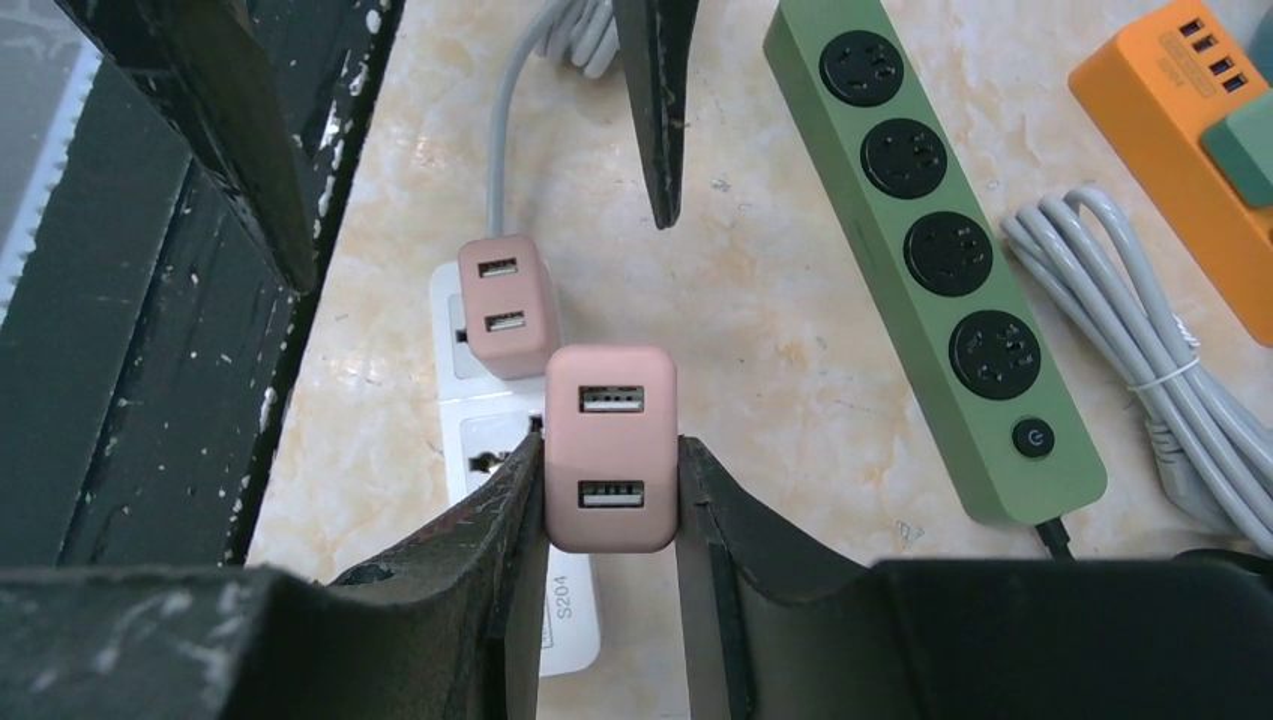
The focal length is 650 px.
Q: If the picture were mirrored vertically, on which side of the green power strip at column 1000, row 413 would the white power strip at column 488, row 408 show up, left or right?
A: left
Q: With x increasing rightward, is the step dx from the image centre to the green power strip at column 1000, row 413 positive?
A: yes
Q: A list sorted from nearest to farthest from the camera puts the green power strip at column 1000, row 413 before the plug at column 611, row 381. Is that order correct or wrong?
A: wrong
